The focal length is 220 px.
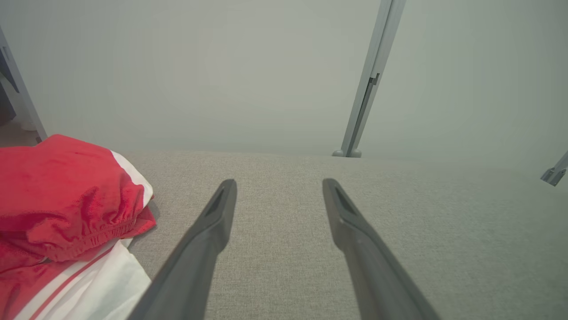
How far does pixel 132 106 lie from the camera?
64.5 centimetres

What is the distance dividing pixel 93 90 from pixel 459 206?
3.051 feet

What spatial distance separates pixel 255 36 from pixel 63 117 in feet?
2.09

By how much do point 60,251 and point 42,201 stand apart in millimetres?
44

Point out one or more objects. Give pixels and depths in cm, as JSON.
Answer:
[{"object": "garment", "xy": [57, 209], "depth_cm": 16.4}]

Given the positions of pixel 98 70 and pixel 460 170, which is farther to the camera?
pixel 98 70

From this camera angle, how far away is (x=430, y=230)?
0.30 metres

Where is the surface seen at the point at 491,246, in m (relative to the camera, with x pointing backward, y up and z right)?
(-0.282, -0.103, 0.279)

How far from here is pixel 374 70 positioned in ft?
2.20

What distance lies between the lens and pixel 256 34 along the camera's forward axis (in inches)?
22.79

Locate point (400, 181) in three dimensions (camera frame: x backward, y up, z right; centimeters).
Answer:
(-40.4, -2.1, 21.5)

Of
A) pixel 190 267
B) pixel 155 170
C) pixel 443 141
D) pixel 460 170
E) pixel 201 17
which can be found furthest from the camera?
pixel 443 141

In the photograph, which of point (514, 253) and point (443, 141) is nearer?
point (514, 253)

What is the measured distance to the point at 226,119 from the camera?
0.70m

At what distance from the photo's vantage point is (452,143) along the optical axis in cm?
82.8

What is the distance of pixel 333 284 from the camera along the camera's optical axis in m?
0.22

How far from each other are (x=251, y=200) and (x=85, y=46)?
648 millimetres

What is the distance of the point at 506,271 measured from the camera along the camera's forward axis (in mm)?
251
